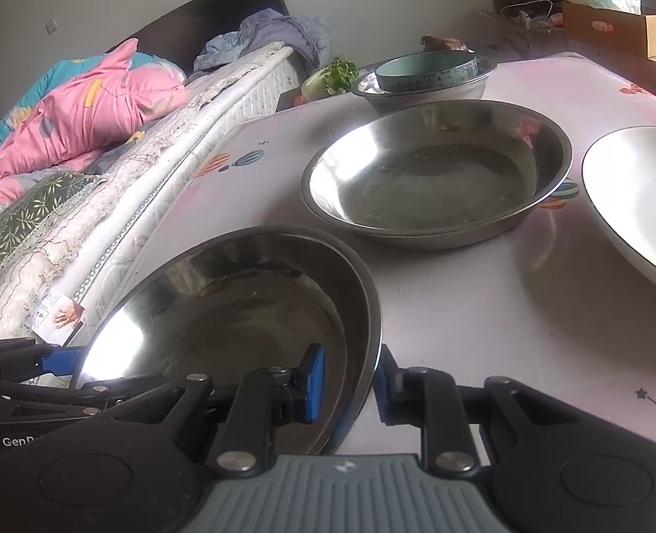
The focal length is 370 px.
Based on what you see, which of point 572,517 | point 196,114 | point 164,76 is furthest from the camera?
point 164,76

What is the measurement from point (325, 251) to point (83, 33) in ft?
8.230

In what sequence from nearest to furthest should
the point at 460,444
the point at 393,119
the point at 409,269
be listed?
the point at 460,444
the point at 409,269
the point at 393,119

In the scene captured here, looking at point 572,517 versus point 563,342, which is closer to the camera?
point 572,517

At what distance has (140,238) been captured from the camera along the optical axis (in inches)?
20.18

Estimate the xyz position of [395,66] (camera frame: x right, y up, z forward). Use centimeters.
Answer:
(7.9, 24.0, 39.4)

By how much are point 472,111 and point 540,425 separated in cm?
28.8

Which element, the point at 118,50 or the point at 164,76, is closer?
the point at 118,50

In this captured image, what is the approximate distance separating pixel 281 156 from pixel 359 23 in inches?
63.10

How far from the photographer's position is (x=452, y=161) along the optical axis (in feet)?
0.923

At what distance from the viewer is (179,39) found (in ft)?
5.254

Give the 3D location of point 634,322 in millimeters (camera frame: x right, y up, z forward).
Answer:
(149, -28, 134)

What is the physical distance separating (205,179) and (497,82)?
1.306 feet

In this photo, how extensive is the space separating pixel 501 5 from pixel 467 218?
1.842 meters

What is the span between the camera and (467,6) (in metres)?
1.431

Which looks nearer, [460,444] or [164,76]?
[460,444]

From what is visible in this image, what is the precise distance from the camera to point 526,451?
2.08 inches

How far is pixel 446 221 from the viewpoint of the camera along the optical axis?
0.234 m

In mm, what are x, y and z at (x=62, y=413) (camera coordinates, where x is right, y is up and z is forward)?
(-113, -62, 119)

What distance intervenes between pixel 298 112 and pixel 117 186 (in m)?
0.290

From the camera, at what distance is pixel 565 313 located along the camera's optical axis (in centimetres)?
15.6

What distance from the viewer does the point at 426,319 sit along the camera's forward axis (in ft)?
0.610

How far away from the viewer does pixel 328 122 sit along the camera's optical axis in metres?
0.454
